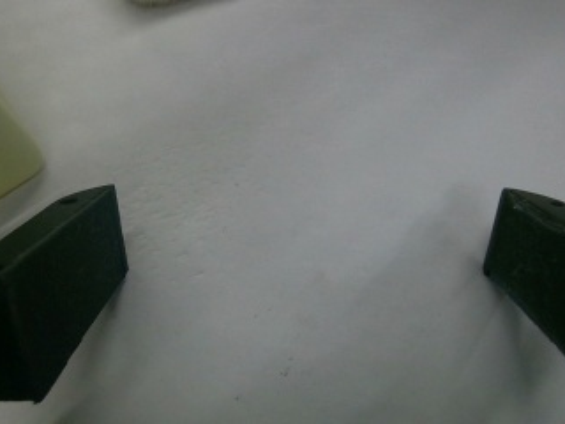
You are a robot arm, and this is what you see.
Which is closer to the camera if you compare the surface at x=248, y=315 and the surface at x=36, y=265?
the surface at x=36, y=265

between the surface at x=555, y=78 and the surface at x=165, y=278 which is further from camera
the surface at x=555, y=78

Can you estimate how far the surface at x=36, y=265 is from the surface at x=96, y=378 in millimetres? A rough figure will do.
40 mm

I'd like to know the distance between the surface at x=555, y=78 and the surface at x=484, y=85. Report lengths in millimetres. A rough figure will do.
26 mm

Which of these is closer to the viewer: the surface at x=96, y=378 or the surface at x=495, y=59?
the surface at x=96, y=378

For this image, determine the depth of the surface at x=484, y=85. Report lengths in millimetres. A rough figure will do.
127 mm

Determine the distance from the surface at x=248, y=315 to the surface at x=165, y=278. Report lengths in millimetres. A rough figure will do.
23 mm

